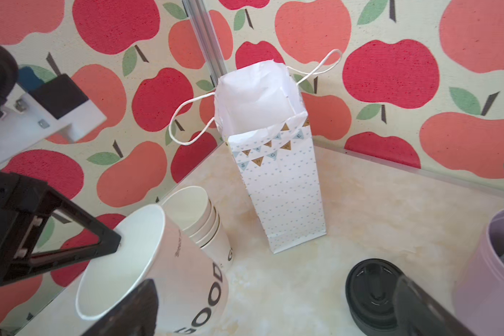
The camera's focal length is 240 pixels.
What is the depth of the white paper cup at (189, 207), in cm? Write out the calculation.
Physical size ≈ 7.4 cm
Opposite edges: (177, 191), (203, 225)
Apparent size = √((203 - 177)² + (225 - 191)²) = 43 px
Distance = focal length × physical size / apparent size = 240 × 7.4 / 43 = 41.3 cm
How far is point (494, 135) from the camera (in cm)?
45.0
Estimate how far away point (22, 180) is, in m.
0.160
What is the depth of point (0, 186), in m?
0.147
